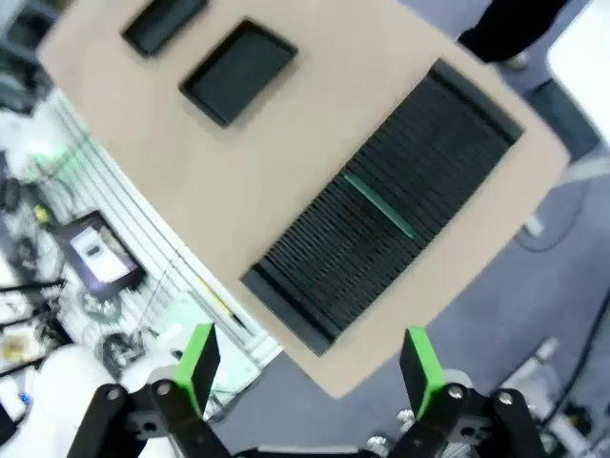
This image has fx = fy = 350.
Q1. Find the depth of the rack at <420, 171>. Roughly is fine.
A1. Around 20 inches.

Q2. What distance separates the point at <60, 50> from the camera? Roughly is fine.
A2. Around 25 inches.

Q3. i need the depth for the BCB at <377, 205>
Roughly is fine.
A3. Around 20 inches.

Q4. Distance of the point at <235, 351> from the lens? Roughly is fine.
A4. Around 28 inches.

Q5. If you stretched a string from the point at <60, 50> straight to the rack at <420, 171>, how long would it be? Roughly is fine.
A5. Around 37 inches.

